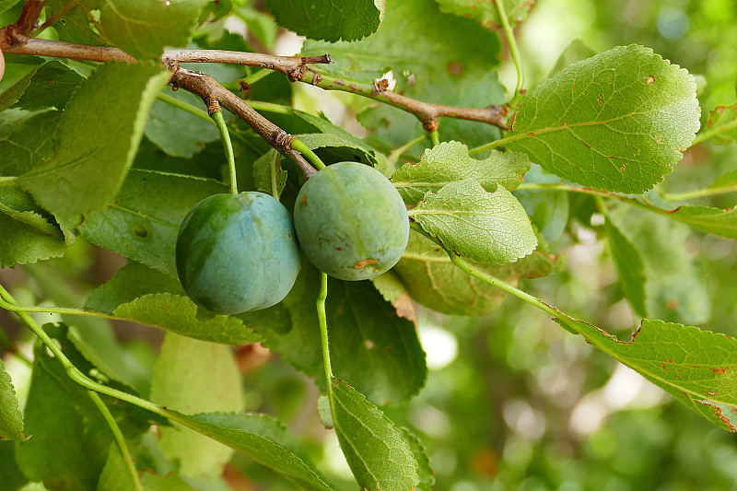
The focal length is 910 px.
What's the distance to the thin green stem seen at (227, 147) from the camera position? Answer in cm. Roughly 21.7 centimetres from the viewpoint.
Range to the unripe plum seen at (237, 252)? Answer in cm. Roughly 20.3 centimetres.
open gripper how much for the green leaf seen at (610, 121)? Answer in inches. Around 1.4 inches across.
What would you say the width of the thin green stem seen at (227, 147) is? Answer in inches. Looks like 0.1 inches.
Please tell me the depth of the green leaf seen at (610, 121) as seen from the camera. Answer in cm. The camera is 24.0 centimetres from the green leaf seen at (610, 121).
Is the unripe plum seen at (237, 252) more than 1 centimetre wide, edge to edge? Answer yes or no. yes
